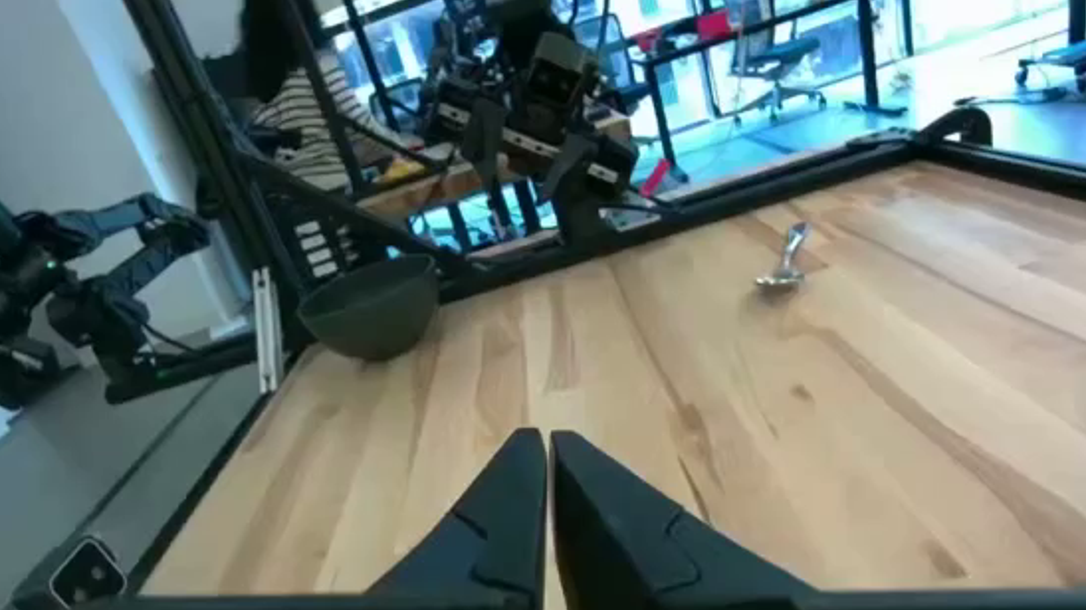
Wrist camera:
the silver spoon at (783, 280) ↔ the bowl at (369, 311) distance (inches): 14.6
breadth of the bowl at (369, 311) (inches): 5.1
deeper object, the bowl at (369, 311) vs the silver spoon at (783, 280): bowl
